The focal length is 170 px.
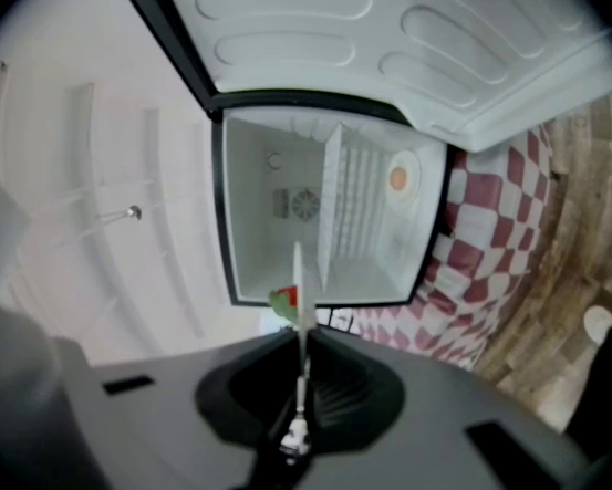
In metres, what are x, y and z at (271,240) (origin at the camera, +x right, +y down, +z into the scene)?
(-0.108, -0.014, 0.515)

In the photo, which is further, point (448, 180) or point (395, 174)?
point (395, 174)

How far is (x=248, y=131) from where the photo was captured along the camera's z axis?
0.28 meters

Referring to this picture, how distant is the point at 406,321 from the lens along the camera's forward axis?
1.363 feet

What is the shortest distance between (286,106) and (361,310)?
2.626ft

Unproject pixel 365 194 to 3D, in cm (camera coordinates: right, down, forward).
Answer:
(17.9, -15.4, 47.6)

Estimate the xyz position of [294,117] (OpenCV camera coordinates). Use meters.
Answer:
(-0.018, -0.213, 0.240)

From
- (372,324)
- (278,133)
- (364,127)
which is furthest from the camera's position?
(372,324)

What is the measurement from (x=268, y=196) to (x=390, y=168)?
348 mm

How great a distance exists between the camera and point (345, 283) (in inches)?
16.38

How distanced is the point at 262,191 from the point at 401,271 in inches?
17.12

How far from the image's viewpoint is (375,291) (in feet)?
1.27

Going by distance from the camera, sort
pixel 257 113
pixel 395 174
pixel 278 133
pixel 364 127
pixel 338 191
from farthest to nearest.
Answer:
1. pixel 338 191
2. pixel 395 174
3. pixel 278 133
4. pixel 364 127
5. pixel 257 113

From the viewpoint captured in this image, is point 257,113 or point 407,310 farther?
point 407,310

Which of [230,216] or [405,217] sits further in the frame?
[405,217]

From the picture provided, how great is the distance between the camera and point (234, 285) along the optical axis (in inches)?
13.10

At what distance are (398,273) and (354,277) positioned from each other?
0.389 feet

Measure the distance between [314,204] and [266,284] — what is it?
0.848ft

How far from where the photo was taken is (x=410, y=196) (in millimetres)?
356

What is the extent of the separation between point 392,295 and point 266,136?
48.7 centimetres

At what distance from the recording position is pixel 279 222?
0.50 m

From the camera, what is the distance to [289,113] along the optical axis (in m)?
0.23

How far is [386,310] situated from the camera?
52.9cm
